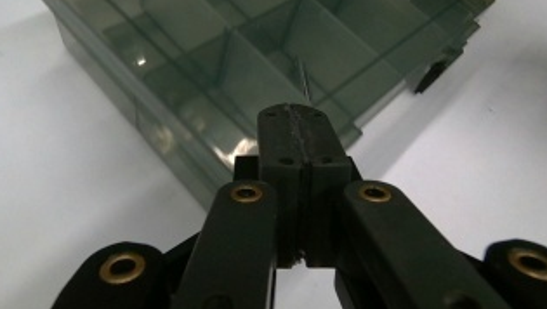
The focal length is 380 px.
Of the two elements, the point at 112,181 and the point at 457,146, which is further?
the point at 457,146

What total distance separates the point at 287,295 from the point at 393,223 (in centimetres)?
10.0

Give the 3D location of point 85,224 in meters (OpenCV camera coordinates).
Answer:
(-0.074, 0.028, 0.148)

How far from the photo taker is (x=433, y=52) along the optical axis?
0.596 feet

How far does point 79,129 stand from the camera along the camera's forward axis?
164mm

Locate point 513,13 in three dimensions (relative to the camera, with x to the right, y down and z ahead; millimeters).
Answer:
(195, -115, 304)

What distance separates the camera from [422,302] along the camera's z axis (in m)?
0.051

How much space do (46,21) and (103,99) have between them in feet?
0.183

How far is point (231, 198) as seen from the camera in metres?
0.074

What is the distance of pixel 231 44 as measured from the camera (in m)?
0.162

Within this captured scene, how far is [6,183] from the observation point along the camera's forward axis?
5.78 inches

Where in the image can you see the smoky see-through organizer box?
(261, 40)

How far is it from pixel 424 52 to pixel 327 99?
6.6 centimetres

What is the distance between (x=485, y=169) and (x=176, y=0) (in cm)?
18.8

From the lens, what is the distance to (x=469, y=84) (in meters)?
0.247

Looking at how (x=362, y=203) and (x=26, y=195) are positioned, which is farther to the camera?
(x=26, y=195)

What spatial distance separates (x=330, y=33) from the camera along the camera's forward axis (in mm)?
183

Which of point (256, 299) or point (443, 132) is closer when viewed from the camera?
point (256, 299)
